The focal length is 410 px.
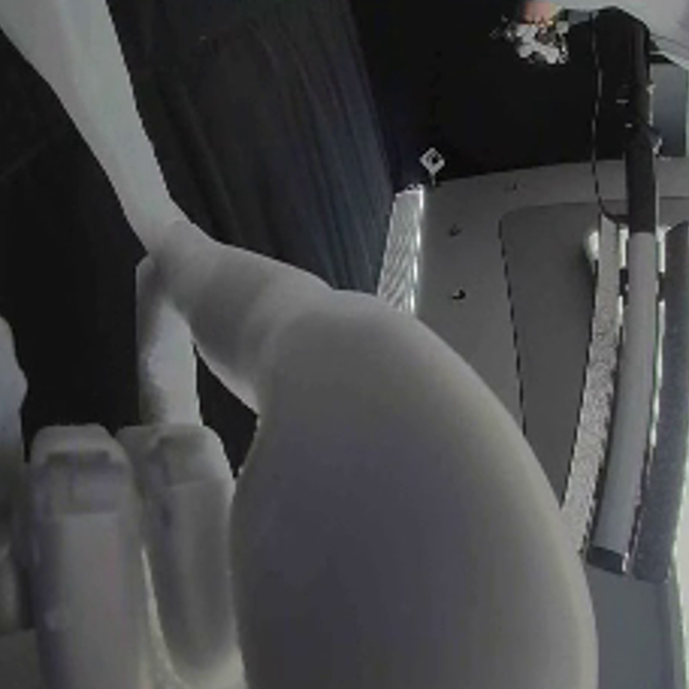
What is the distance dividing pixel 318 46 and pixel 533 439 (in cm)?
162.9

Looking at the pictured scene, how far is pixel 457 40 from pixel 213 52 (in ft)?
6.090

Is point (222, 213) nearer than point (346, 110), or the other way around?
point (222, 213)

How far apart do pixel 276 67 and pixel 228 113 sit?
38.9cm

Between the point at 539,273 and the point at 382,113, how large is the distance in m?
1.305

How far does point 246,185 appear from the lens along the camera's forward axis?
1171 mm

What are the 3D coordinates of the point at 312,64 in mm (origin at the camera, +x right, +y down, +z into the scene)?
(-99, -978, 1643)

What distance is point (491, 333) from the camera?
1933 millimetres

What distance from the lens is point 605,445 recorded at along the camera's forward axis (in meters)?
0.442

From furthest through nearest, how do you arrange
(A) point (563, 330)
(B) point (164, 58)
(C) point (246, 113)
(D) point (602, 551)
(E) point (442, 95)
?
(E) point (442, 95), (A) point (563, 330), (C) point (246, 113), (B) point (164, 58), (D) point (602, 551)

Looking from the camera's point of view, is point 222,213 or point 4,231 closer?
point 4,231

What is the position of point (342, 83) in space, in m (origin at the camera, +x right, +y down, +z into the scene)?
(0.031, -1.081, 1.984)

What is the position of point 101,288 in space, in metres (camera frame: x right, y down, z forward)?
(-0.424, -0.087, 0.630)

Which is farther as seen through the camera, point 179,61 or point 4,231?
point 179,61

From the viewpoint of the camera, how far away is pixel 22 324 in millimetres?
477

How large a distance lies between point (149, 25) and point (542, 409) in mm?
1701

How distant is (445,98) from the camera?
247.4 cm

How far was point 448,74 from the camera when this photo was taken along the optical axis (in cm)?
238.7

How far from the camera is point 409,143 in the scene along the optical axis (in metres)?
2.687

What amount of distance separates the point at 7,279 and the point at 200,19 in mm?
800

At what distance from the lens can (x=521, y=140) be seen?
2517 mm

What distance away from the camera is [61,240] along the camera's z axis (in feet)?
1.799

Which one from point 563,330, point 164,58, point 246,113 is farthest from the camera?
point 563,330
